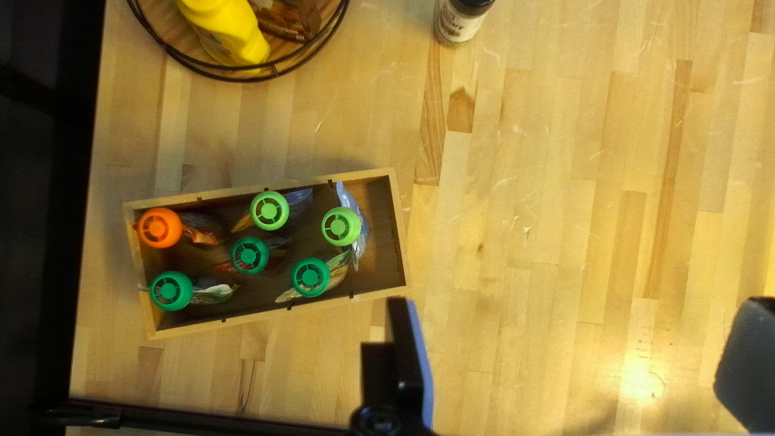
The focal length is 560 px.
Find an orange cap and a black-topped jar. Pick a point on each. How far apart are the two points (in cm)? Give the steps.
Orange cap: at (160, 226), depth ≈ 44.8 cm
Black-topped jar: at (464, 11), depth ≈ 51.0 cm
Difference across the image ≈ 32.9 cm
Depth difference = 51.0 - 44.8 = 6.2 cm
Distance = √(difference across the image² + depth difference²) = √(32.9² + 6.2²) = 33.5 cm
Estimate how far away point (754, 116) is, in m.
0.602
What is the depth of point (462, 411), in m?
0.623
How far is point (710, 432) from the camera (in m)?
0.619
